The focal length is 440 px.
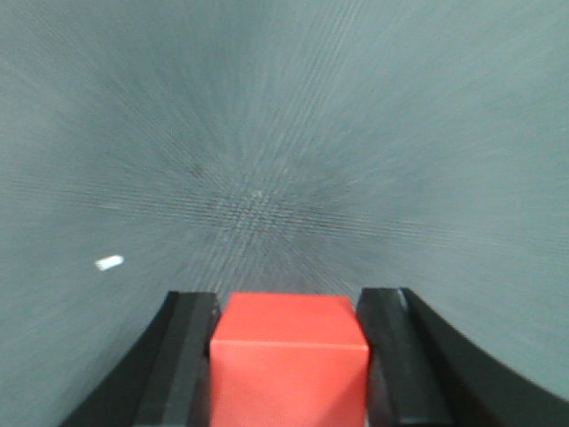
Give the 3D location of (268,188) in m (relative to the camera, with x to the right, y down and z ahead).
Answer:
(-0.006, -0.009, 0.158)

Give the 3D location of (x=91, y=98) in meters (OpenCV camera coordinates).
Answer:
(-0.067, -0.040, 0.153)

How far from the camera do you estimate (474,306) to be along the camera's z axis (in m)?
0.163

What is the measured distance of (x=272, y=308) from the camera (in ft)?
0.363

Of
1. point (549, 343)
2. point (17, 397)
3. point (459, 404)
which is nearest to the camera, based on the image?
point (459, 404)

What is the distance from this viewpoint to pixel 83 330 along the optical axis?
0.486ft

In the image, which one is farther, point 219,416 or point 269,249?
point 269,249

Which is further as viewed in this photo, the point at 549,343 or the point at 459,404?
the point at 549,343

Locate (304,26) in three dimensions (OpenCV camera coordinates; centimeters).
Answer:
(0.8, -6.9, 16.3)

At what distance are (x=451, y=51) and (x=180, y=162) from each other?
110 mm

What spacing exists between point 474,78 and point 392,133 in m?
0.039

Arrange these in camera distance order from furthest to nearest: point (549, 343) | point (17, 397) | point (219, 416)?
point (549, 343) → point (17, 397) → point (219, 416)

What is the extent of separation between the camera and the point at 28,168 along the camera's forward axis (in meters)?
0.149

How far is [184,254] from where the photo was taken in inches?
6.02

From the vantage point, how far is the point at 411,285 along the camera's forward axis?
161 mm

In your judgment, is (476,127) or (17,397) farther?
(476,127)

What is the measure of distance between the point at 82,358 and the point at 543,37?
205mm

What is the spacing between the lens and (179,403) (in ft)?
0.240

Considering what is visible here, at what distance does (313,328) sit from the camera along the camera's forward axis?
101mm

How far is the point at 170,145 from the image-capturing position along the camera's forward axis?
0.155 meters

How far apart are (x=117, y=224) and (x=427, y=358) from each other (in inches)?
4.28

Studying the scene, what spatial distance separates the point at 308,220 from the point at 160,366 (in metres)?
0.086

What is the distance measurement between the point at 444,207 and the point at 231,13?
0.346ft
